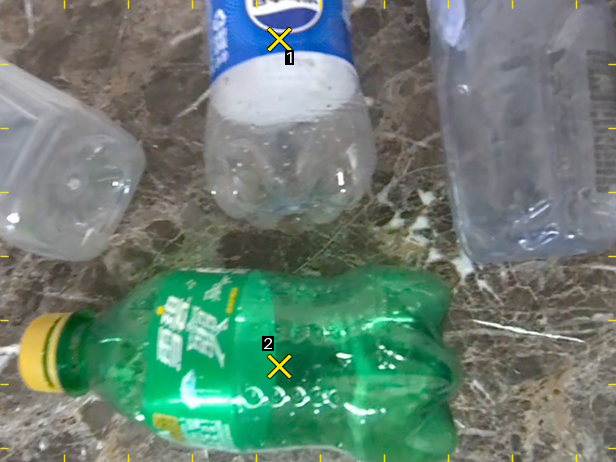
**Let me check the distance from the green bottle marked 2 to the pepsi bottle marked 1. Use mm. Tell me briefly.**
Looks like 101 mm.

